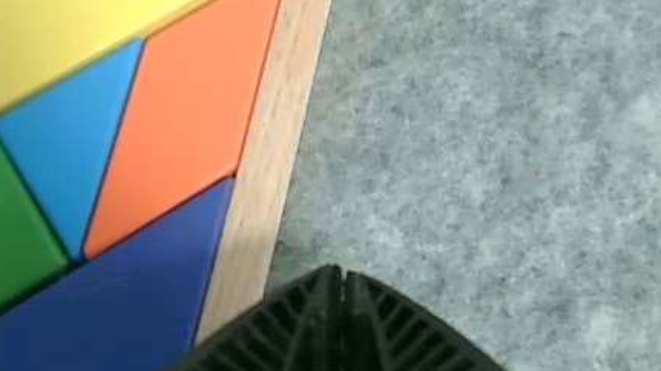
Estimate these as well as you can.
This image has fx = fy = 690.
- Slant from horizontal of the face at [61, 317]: 2°
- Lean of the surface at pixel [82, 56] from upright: 86°
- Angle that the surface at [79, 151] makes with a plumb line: 88°
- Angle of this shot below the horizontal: 77°
